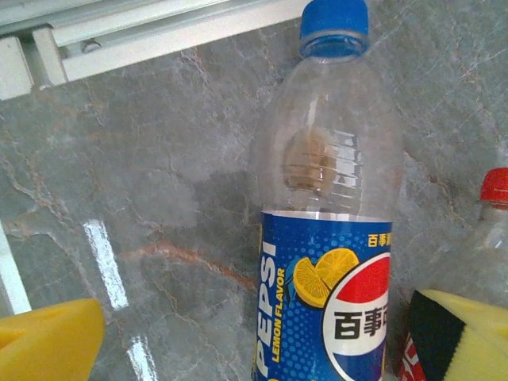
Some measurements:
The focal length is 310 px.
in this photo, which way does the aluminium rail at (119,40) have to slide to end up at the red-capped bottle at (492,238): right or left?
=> right
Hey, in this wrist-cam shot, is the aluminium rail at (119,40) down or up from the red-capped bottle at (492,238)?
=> up
